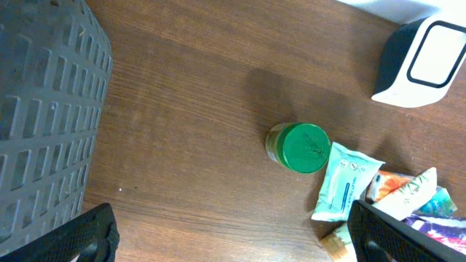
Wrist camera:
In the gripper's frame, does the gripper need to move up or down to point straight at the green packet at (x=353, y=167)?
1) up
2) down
2)

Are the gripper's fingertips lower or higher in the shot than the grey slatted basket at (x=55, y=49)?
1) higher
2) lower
2)

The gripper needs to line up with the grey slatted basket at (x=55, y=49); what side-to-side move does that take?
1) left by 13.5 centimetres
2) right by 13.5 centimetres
1)

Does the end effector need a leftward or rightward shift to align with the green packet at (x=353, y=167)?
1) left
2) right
2)

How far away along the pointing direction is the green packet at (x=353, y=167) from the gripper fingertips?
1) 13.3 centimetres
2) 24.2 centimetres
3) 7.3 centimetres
2)

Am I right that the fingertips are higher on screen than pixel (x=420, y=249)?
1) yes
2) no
1)

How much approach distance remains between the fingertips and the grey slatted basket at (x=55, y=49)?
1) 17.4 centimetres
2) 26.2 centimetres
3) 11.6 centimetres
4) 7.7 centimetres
3)

